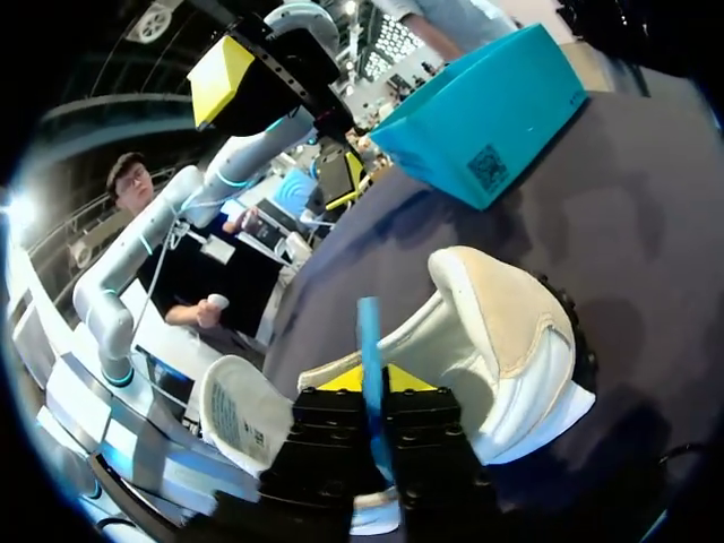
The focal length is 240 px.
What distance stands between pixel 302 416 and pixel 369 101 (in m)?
7.369

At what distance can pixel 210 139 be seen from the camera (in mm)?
4747

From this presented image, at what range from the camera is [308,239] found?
4.705 metres

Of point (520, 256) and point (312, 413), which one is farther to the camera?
point (520, 256)

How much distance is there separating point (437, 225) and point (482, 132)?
0.150m

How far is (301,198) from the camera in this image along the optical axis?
9.507ft

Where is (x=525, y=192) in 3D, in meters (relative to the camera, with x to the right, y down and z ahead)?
(0.167, -0.097, 0.221)

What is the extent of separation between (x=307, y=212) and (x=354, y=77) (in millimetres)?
5676

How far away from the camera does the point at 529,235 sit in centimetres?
19.0

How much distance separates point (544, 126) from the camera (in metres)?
0.203

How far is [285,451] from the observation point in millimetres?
53

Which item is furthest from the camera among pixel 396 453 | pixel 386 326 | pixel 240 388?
pixel 386 326

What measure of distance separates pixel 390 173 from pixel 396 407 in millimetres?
724

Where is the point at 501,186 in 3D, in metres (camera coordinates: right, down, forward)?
(0.148, -0.110, 0.243)

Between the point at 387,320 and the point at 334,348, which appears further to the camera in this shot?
the point at 334,348

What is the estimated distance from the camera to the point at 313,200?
2500 mm

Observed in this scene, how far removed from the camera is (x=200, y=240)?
0.703m

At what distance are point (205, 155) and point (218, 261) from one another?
695.8 centimetres

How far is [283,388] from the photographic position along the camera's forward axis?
0.421m

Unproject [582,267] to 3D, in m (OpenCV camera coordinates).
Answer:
(0.156, -0.008, 0.133)

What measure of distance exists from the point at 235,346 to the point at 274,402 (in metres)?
2.838

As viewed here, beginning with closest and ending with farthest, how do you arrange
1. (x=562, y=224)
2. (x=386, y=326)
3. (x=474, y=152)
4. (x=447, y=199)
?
1. (x=562, y=224)
2. (x=474, y=152)
3. (x=386, y=326)
4. (x=447, y=199)
